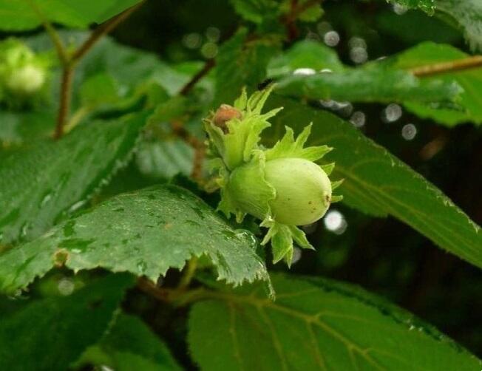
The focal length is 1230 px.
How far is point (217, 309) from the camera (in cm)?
37.4
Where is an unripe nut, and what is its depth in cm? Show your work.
Location: (298, 191)
Opposite edges: (279, 158), (315, 221)
Size in pixels = √((315 − 279)² + (221 − 158)²) = 73 px
Actual size ≈ 1.6 cm
Depth = focal length × actual size / size in pixels = 1230 × 1.6 / 73 = 27.0 cm
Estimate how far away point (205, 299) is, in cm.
37.6
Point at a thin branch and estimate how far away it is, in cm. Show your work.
Location: (64, 100)
Opposite edges: (58, 138), (69, 65)
Size in pixels = √((69 − 58)² + (138 − 65)²) = 74 px
Actual size ≈ 2.5 cm
Depth = focal length × actual size / size in pixels = 1230 × 2.5 / 74 = 41.6 cm
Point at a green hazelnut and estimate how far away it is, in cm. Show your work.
Location: (268, 173)
Opposite edges: (222, 105), (311, 247)
Size in pixels = √((311 − 222)² + (247 − 105)²) = 168 px
Actual size ≈ 3.8 cm
Depth = focal length × actual size / size in pixels = 1230 × 3.8 / 168 = 27.8 cm
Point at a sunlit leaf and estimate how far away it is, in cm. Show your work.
Location: (352, 80)
Opposite edges: (267, 67), (457, 95)
Size in pixels = √((457 − 267)² + (95 − 67)²) = 192 px
Actual size ≈ 5.5 cm
Depth = focal length × actual size / size in pixels = 1230 × 5.5 / 192 = 35.2 cm
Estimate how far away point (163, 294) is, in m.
0.380
